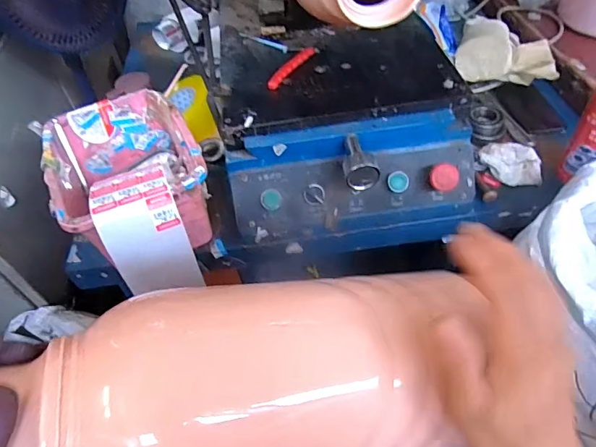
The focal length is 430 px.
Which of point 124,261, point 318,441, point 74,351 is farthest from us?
point 124,261

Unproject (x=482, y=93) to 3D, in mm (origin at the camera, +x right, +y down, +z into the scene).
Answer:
(318, -223, 742)

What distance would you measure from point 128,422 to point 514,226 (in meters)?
0.573

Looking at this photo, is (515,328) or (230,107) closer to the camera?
(515,328)

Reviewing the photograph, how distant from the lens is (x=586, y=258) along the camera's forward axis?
1.812ft

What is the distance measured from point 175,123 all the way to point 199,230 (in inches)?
5.71

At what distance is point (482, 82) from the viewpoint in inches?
29.08

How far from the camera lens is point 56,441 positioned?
0.217 meters

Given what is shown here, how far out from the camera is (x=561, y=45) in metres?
0.770

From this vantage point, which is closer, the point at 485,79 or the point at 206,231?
the point at 206,231

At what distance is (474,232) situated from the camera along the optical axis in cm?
28.5

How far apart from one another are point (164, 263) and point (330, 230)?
22.5 cm

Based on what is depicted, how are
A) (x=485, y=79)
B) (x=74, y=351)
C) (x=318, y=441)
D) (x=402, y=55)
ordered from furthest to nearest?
(x=485, y=79) > (x=402, y=55) > (x=318, y=441) > (x=74, y=351)

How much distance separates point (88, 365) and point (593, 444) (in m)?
0.555

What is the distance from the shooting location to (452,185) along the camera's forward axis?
1.842 ft

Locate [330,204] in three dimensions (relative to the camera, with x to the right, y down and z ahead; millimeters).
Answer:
(45, -26, 585)

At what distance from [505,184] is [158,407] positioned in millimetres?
568

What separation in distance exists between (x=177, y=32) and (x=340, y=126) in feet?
1.643

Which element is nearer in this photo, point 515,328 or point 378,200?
point 515,328

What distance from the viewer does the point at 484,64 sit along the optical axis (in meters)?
0.704

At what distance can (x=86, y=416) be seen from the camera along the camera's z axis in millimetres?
230

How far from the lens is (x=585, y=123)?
562 millimetres

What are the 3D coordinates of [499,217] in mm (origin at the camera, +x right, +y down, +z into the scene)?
(295, -9, 633)
